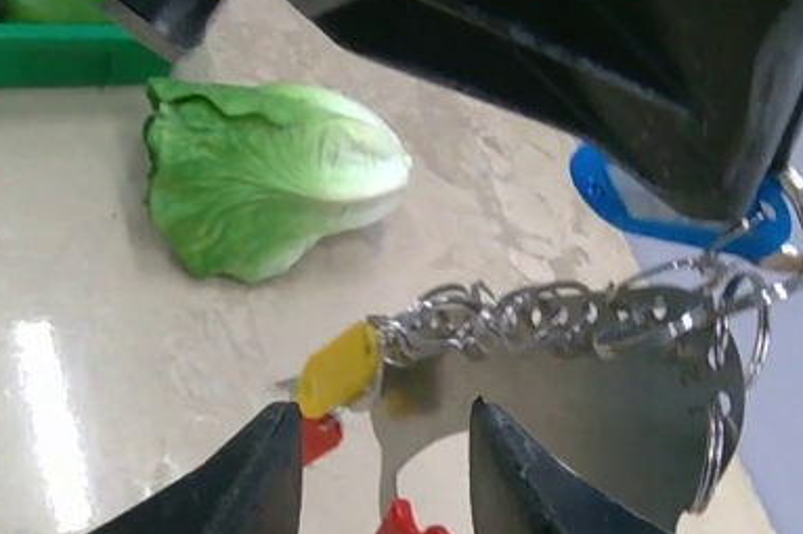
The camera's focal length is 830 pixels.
Is the closest approach of the TCP's axis to the blue tag at (609, 189) within 0.02 meters?
[1] Yes
[2] No
=> 2
What is the depth gap between the gripper fingertips and the green lettuce leaf at (269, 168), along the approach direction only?
[1] 0.950 meters
[2] 0.540 meters
[3] 0.307 meters
=> 3
How far do the fingertips need to slide left or right to match up with the green lettuce leaf at (269, 168)?
[1] 0.072 meters left
[2] 0.072 meters right
=> 1
How far in front of the tool tip does the blue tag at (609, 189) sit along the approach axis, ignoring sideways offset?
[1] 0.019 meters
[2] 0.041 meters
[3] 0.088 meters
[4] 0.189 meters
=> 2
